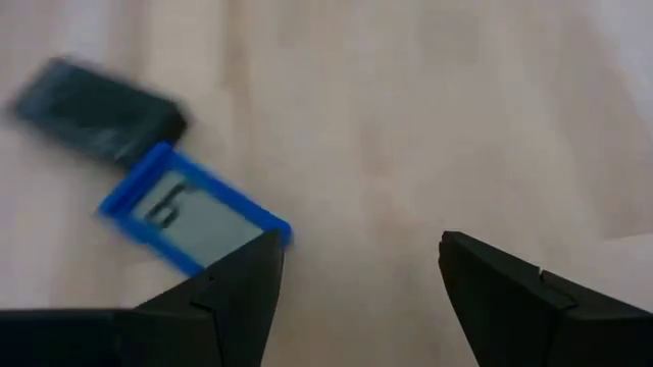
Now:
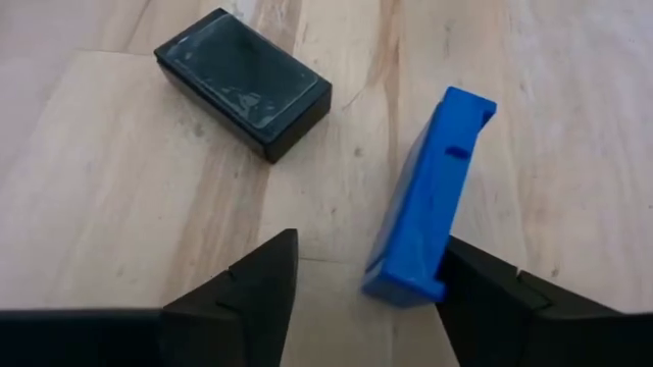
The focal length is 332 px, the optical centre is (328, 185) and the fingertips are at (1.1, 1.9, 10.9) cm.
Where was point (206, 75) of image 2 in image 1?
[63, 120]
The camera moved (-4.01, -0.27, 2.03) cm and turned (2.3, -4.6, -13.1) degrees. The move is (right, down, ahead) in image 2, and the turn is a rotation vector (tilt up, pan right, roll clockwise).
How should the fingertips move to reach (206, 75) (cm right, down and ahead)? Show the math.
Same point in image 1: (63, 120)
Lens distortion: small
Corrected for the turn = (63, 120) rotated by (-2.3, 4.6, 13.1) degrees = (124, 85)
Shift in x = 124 - 206 = -82 px
Pixels from centre = 124 - 328 = -204 px
Depth = (focal length * move right - pixels from centre * move ahead) / shift = (332 * (-4.01) - (-204) * 2.03) / (-82) = (-1331.32 - (-414.12)) / (-82) = -917.2 / (-82) = 11.2 cm
Right of the camera = (x - centre x) * depth / focal length = (206 - 328) * 11.2 / 332 = -4.1 cm
Down from the camera = (y - centre y) * depth / focal length = (75 - 185) * 11.2 / 332 = -3.7 cm
From the fingertips = (right, down, depth) - fingertips = (-4.1, -3.7, 11.2) - (1.1, 1.9, 10.9) = (-5.2, -5.6, 0.3) cm
Between the fingers? no
